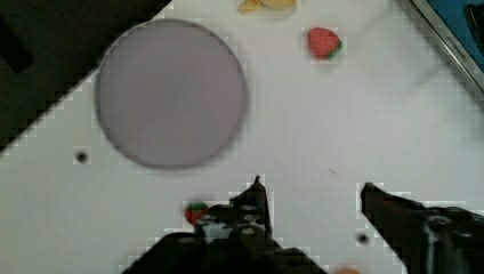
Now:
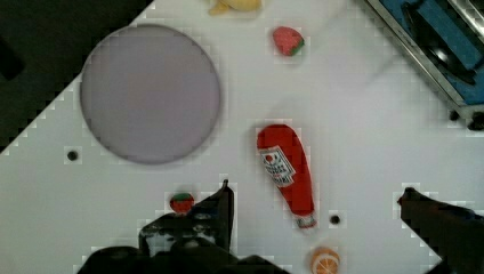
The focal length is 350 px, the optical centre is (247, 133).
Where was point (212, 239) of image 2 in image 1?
on the gripper
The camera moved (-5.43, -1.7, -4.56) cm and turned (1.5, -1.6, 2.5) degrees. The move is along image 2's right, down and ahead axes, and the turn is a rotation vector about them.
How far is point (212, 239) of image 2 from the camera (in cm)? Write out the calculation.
Same point in image 1: it moves with the camera, so can't triangulate
Depth ~ 11.0 cm
